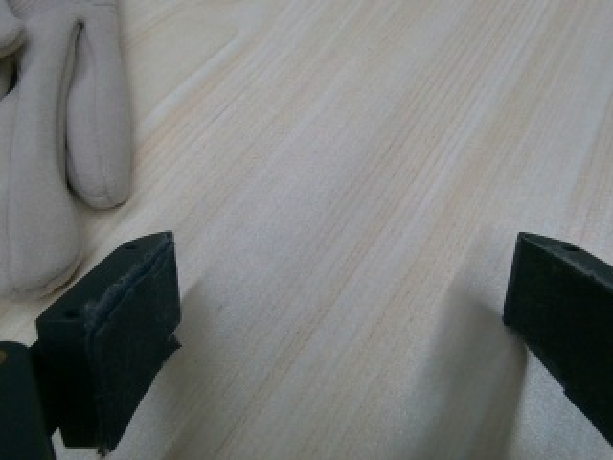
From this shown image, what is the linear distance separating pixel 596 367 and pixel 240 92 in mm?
120

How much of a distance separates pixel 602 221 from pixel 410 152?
0.06m

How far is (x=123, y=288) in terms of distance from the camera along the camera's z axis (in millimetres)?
67

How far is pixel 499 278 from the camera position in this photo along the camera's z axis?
0.353ft

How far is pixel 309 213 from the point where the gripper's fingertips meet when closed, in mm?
15

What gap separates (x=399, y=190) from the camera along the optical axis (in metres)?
0.12

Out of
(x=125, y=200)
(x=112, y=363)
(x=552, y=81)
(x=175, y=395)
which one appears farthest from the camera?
(x=552, y=81)

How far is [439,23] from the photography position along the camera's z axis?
0.513 feet

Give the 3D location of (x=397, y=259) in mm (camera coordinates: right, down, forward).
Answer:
(24, 8, 110)

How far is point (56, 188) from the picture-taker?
104mm

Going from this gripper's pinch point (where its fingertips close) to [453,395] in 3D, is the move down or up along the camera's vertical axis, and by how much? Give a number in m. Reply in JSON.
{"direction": "down", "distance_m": 0.031}

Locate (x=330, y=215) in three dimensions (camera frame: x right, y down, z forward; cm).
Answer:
(0.7, -0.4, 11.6)

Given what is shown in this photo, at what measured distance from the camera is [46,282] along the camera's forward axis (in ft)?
0.32

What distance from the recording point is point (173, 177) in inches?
4.79

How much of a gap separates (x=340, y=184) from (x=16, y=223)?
8.3cm

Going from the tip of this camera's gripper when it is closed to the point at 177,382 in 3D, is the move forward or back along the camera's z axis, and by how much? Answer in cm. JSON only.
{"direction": "back", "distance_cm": 1.8}

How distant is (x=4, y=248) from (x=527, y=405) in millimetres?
126

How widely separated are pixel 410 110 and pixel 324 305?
0.237ft

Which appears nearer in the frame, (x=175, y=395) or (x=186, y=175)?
(x=175, y=395)

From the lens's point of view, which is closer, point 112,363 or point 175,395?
point 112,363

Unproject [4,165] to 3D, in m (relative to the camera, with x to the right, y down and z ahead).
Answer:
(-0.078, -0.017, 0.106)

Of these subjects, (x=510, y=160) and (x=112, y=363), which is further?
(x=510, y=160)

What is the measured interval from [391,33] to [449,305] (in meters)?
0.10

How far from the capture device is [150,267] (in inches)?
2.96

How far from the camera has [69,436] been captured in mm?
62

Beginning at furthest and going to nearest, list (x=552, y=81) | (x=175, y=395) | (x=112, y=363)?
1. (x=552, y=81)
2. (x=175, y=395)
3. (x=112, y=363)

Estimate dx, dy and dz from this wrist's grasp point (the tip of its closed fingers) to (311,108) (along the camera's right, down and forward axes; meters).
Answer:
(-0.009, -0.046, 0.023)
